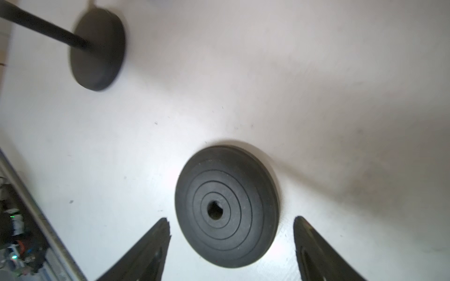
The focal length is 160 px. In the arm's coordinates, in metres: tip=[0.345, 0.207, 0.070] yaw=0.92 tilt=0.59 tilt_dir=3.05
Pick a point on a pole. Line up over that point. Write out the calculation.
Pole: at (50, 28)
Where the gripper would land: (247, 200)
Gap right in the picture ≈ -0.249 m
Gap up in the picture ≈ 0.180 m
Picture right, in the arm's axes = (cos(yaw), sin(yaw)) = (cos(0.92), sin(0.92)) = (0.606, 0.796)
Picture up, in the arm's axes = (-sin(yaw), cos(yaw)) = (-0.796, 0.606)
Move = gap right × picture right + gap up × picture up = -0.249 × (0.606, 0.796) + 0.180 × (-0.796, 0.606) = (-0.294, -0.089) m
New position = tip + move = (0.345, 0.207) + (-0.294, -0.089) = (0.051, 0.118) m
Distance to move = √((-0.294)² + (-0.089)²) = 0.307 m
Lined up to begin with (within 0.02 m)? 0.307 ≥ 0.02, so no
